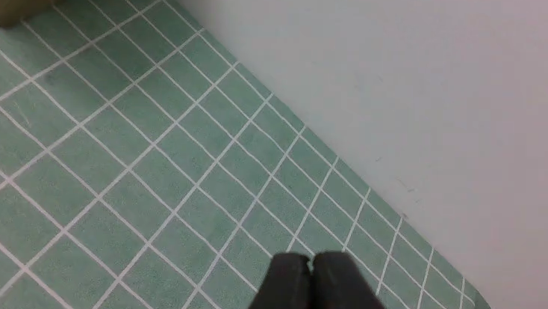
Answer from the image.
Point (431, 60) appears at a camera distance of 50.9 cm.
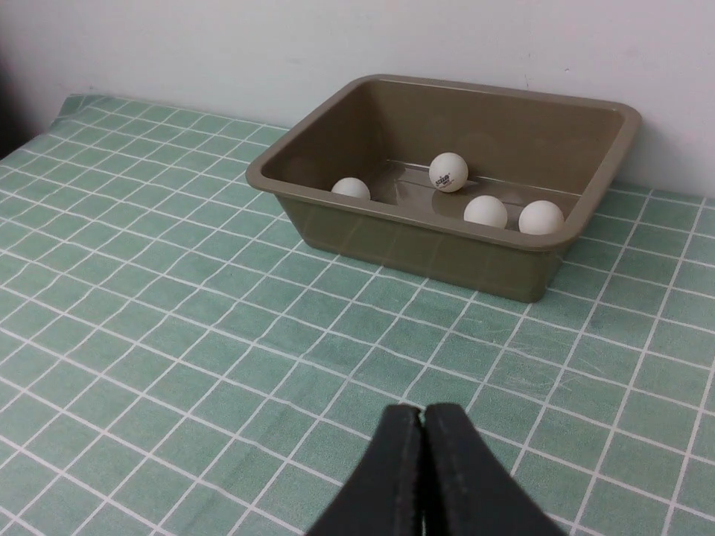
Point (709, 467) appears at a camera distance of 42.3 cm.
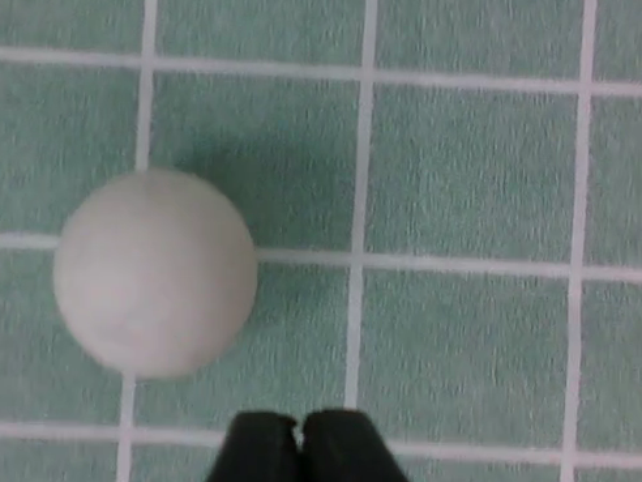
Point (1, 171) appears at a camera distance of 25.1 cm.
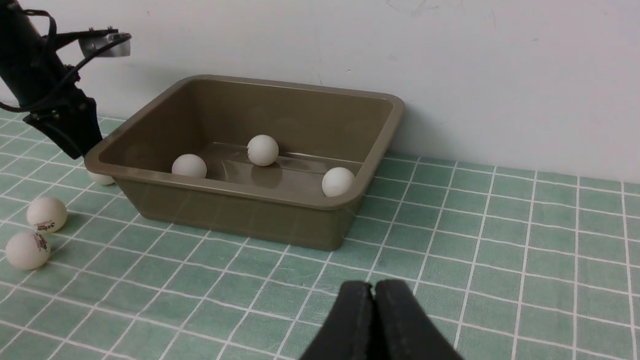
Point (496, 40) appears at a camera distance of 61.0 cm.
